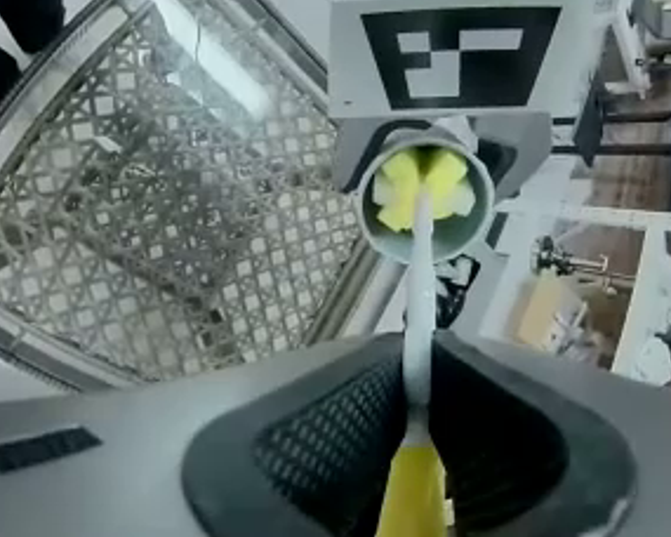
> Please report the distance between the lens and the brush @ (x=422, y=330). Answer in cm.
Around 11 cm.
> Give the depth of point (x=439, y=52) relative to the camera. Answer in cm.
Somewhere near 8 cm.
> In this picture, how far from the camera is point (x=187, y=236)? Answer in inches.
Looks like 21 in.
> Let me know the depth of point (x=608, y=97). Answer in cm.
125 cm.
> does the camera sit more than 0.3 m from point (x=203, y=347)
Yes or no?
yes
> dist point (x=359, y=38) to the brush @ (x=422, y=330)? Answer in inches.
Roughly 4 in in a straight line.
